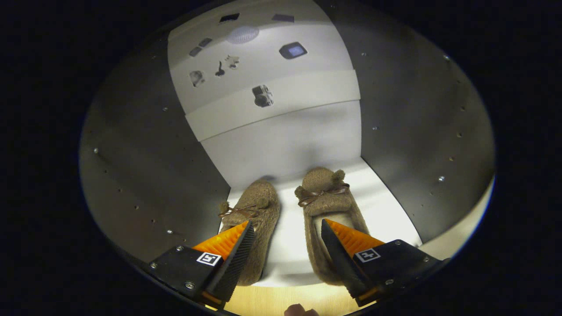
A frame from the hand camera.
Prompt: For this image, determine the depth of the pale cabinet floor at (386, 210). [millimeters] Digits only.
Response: 181

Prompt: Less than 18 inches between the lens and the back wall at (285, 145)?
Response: Yes.

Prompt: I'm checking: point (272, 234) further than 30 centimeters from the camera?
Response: No.

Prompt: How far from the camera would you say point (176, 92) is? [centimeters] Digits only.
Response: 17.9

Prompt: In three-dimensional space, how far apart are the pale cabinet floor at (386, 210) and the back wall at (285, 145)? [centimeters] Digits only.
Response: 23.0

